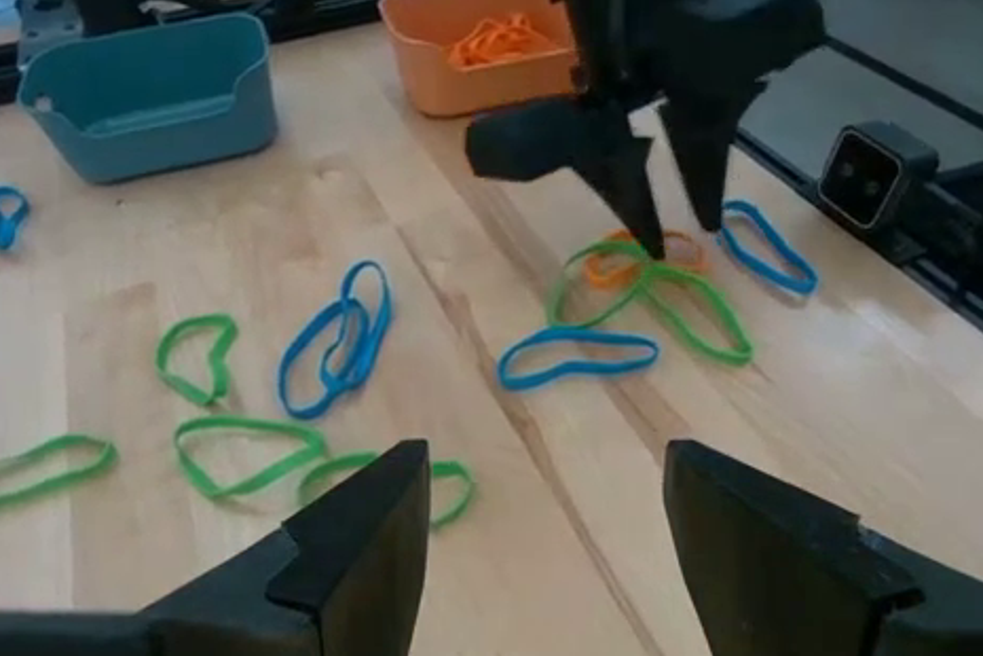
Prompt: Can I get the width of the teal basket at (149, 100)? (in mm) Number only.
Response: 141

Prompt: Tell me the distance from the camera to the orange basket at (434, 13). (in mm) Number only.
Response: 518

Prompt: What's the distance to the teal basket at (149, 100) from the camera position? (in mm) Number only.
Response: 503

